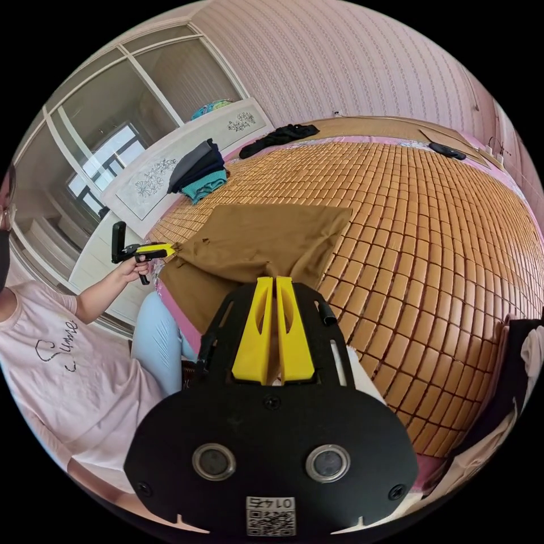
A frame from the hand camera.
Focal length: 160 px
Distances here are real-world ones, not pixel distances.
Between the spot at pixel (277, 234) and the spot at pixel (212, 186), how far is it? around 0.593 m
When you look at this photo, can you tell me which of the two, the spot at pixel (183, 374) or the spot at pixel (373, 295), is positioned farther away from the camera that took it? the spot at pixel (183, 374)
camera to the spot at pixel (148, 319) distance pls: around 0.411 m
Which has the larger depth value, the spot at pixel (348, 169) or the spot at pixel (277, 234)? the spot at pixel (348, 169)
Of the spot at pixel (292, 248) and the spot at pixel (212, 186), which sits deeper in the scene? the spot at pixel (212, 186)
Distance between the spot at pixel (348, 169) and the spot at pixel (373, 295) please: around 0.373 m
